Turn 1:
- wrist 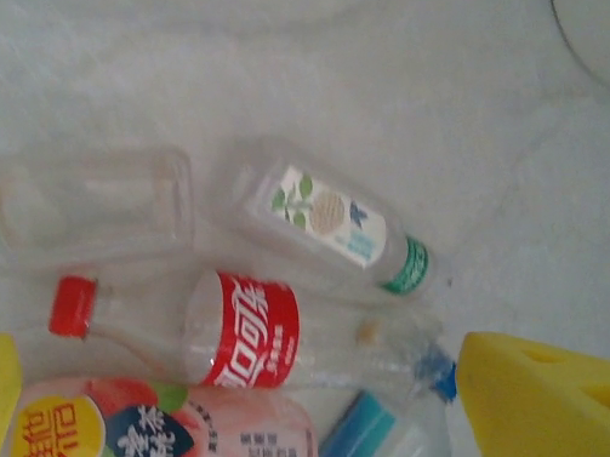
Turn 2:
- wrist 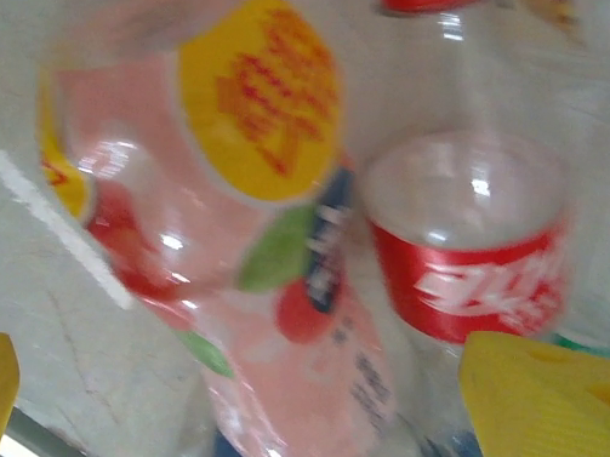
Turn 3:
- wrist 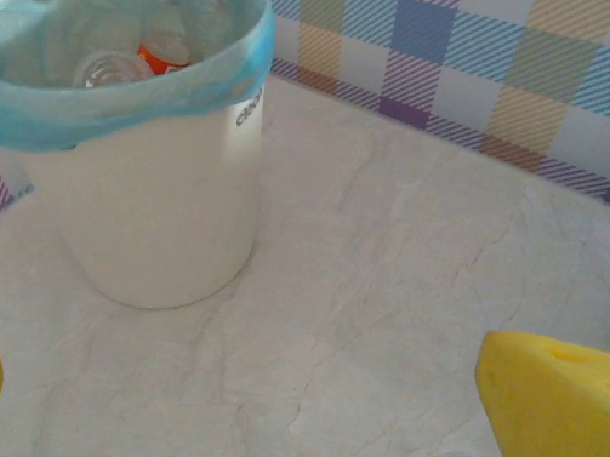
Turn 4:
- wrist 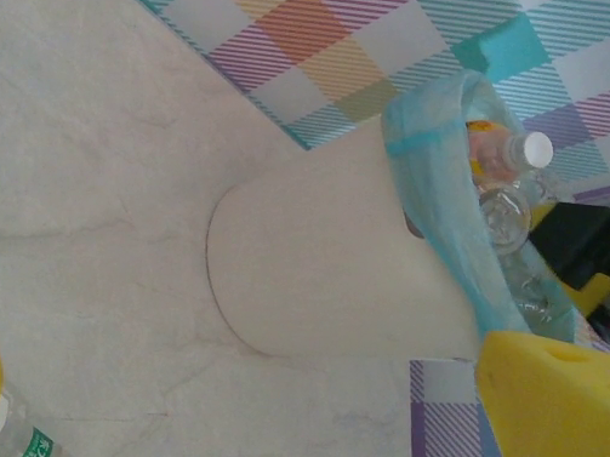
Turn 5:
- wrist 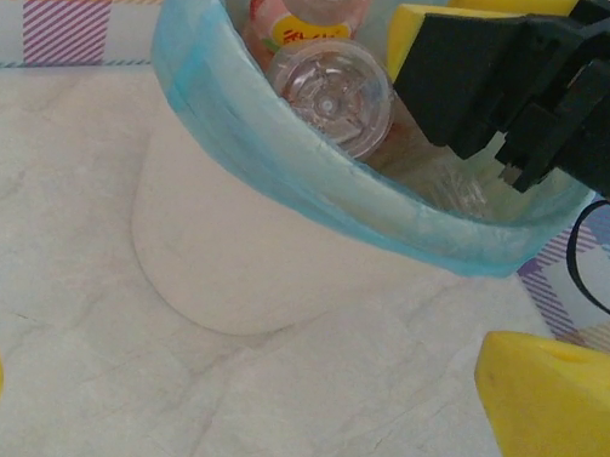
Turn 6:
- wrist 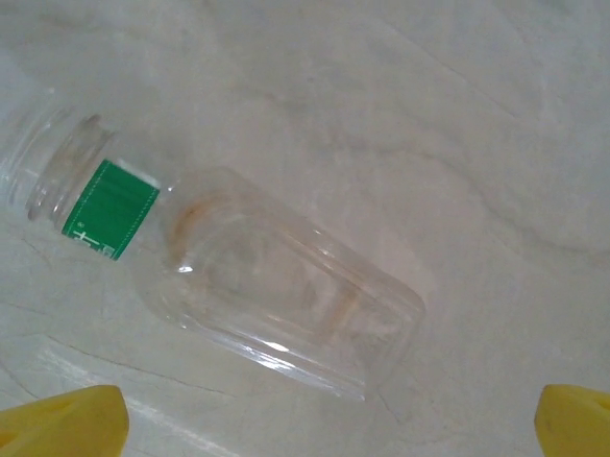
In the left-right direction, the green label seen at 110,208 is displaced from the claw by 0.067m left.
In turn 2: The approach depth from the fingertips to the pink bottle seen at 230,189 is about 0.009m.
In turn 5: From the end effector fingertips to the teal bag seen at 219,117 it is 0.138m.
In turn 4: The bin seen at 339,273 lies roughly 0.336m from the fingertips.
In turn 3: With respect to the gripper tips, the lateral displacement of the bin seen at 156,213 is 0.065m left.
